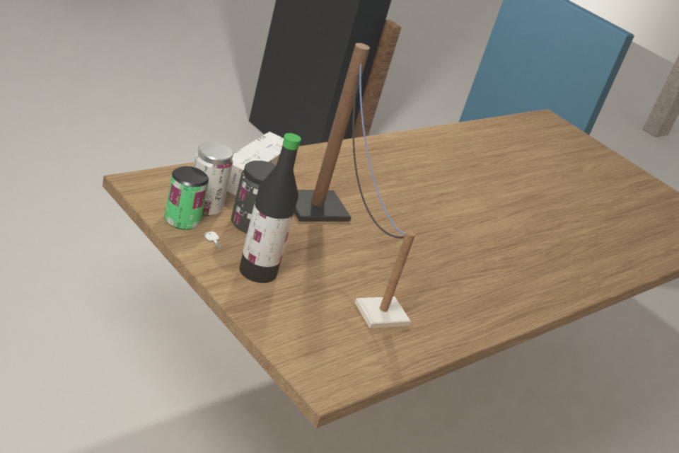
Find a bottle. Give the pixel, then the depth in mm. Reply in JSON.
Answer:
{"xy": [271, 217], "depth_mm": 1635}

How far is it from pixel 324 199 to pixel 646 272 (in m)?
0.808

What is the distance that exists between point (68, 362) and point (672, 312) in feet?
6.965

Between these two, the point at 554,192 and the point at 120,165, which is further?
the point at 120,165

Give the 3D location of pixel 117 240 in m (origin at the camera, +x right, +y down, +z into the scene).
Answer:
(-0.679, 0.042, 2.730)

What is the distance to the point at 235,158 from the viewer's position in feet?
6.411

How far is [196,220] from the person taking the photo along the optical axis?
1.800 m

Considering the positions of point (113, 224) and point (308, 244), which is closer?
point (308, 244)

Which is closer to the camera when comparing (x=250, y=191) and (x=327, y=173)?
(x=250, y=191)

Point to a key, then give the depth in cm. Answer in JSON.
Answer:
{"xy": [212, 238], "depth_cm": 179.4}

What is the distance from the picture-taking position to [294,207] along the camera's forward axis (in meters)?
1.651

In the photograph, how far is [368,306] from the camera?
1715 mm

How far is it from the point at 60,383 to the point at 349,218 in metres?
0.839

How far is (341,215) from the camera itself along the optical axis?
1973mm

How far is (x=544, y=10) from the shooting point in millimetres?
2951

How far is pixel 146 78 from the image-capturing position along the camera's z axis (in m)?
3.707

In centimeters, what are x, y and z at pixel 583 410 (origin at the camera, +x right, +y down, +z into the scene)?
(71.9, 54.0, 262.1)

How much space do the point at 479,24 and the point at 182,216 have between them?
4.126 meters

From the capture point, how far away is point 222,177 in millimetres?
1815
